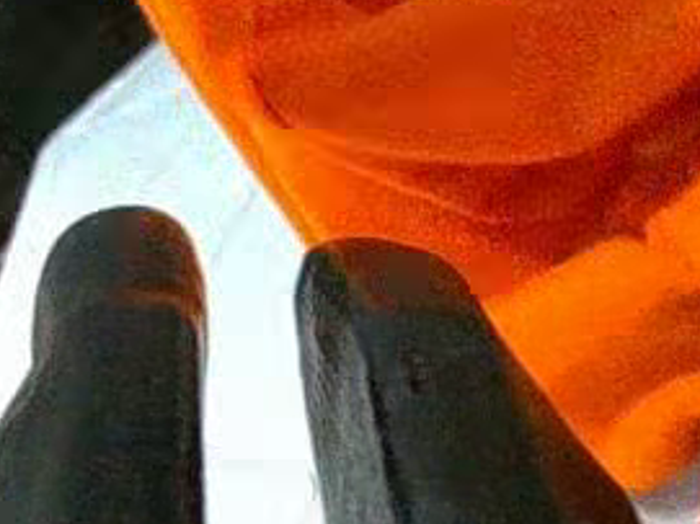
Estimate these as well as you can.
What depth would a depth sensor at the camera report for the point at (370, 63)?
Maybe 164 millimetres.
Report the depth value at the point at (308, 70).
The depth is 159 millimetres.
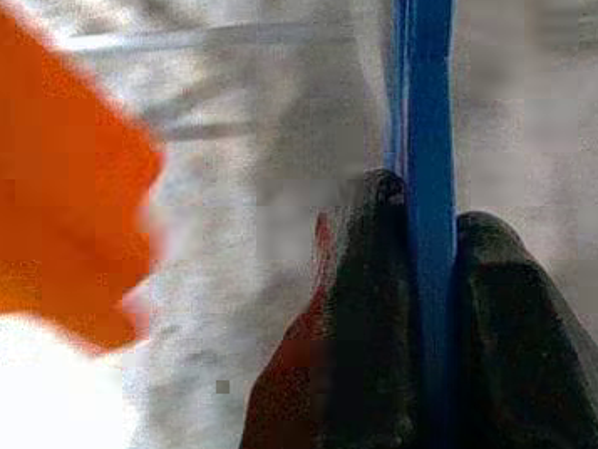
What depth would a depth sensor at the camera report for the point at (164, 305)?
Maybe 731 millimetres.
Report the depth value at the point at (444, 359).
The depth is 67 millimetres.
